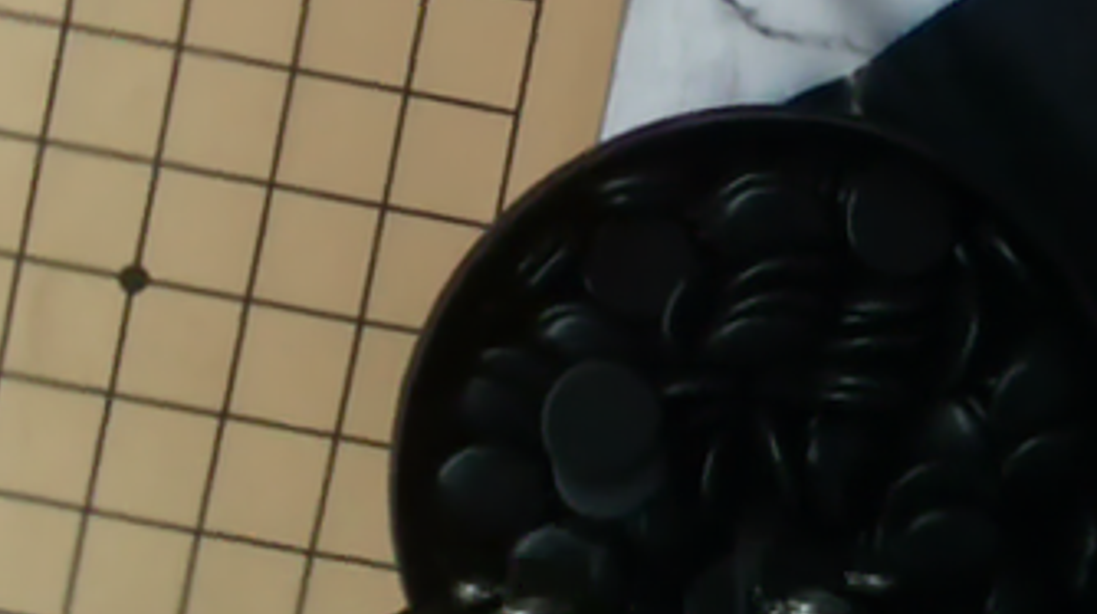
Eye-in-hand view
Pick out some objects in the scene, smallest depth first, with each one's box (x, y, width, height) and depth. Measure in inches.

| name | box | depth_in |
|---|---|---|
| black go stone | [457, 374, 85, 73] | 10.1 |
| black go stone | [516, 230, 62, 66] | 10.1 |
| black go stone | [437, 447, 111, 95] | 10.1 |
| black go stone | [594, 167, 92, 46] | 10.2 |
| black go stone | [535, 302, 102, 56] | 10.2 |
| black go stone | [585, 217, 111, 105] | 10.2 |
| black go stone | [542, 361, 118, 125] | 10.2 |
| black go stone | [703, 174, 125, 85] | 10.3 |
| black go stone | [989, 341, 88, 96] | 10.3 |
| black go stone | [1002, 433, 82, 76] | 10.3 |
| black go stone | [887, 506, 111, 78] | 10.3 |
| black go stone | [660, 279, 56, 72] | 10.3 |
| black go stone | [509, 525, 112, 86] | 10.3 |
| black go stone | [703, 312, 115, 56] | 10.4 |
| black go stone | [880, 460, 109, 69] | 10.4 |
| black go stone | [913, 401, 79, 65] | 10.4 |
| black go stone | [844, 164, 112, 112] | 10.4 |

